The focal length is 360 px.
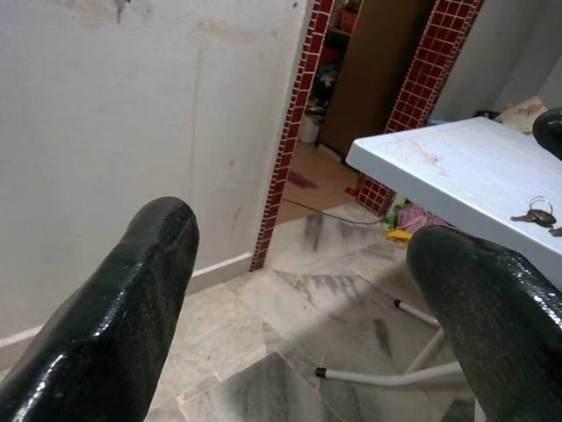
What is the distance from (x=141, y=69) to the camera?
74.7cm

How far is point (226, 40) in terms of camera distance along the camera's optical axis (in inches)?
33.17

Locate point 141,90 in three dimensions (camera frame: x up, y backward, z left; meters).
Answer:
(0.250, -0.767, 0.299)

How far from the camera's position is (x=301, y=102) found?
1.061 m

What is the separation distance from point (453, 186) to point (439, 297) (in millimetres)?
548

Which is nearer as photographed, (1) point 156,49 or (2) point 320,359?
(1) point 156,49

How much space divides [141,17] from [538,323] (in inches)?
31.93

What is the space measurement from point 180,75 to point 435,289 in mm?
830

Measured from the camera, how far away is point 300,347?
1117 millimetres

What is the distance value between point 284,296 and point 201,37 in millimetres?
872

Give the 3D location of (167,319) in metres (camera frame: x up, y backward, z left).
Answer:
(-0.024, -0.078, 0.025)

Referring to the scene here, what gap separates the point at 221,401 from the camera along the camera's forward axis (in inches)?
36.21

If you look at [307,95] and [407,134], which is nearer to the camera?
[407,134]

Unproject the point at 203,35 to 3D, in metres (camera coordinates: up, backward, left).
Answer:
(0.384, -0.800, 0.174)

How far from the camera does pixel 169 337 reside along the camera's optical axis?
82 mm

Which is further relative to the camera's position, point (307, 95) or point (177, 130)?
point (307, 95)

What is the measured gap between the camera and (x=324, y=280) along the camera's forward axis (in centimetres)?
141.8

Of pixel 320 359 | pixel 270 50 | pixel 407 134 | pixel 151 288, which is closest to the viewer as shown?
pixel 151 288

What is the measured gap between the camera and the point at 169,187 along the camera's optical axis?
0.929 meters

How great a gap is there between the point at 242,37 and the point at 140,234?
89.3cm

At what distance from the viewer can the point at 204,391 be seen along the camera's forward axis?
930 mm

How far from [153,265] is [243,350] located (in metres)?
1.073

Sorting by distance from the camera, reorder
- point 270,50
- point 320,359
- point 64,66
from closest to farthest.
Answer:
point 64,66
point 270,50
point 320,359
